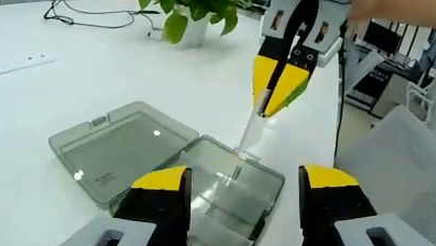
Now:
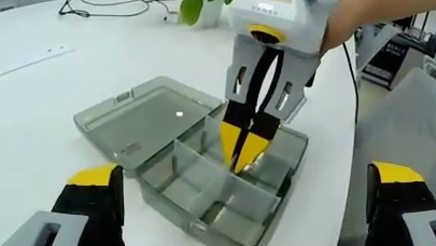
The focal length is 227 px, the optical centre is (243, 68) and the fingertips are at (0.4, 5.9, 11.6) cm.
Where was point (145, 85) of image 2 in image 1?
[123, 110]
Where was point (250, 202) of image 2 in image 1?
[223, 238]
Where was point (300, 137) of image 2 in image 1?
[277, 176]
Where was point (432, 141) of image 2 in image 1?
[411, 184]
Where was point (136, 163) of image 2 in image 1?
[110, 195]
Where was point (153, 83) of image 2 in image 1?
[130, 108]
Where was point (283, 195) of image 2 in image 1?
[256, 238]
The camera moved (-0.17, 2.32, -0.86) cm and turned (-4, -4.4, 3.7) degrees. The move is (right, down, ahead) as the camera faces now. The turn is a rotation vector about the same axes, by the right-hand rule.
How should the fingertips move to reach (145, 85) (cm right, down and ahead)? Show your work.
Same point in image 1: (123, 110)
Lens distortion: too large to triangulate
Depth by eye ≈ 30.7 cm
Right of the camera ≈ -14.0 cm
Down from the camera ≈ 2.5 cm
From the fingertips = (right, down, depth) - fingertips = (-14.0, 2.5, 30.7) - (0.4, 5.9, 11.6) = (-14.4, -3.4, 19.1) cm
Would the fingertips close on that exact spot? no
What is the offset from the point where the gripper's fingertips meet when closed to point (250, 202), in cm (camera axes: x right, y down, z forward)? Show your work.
Same point in image 1: (223, 238)
Lens distortion: too large to triangulate
Depth by eye ≈ 17.9 cm
Right of the camera ≈ 0.7 cm
Down from the camera ≈ 12.0 cm
From the fingertips = (right, down, depth) - fingertips = (0.7, 12.0, 17.9) - (0.4, 5.9, 11.6) = (0.3, 6.1, 6.3) cm
Would the fingertips close on that exact spot? no
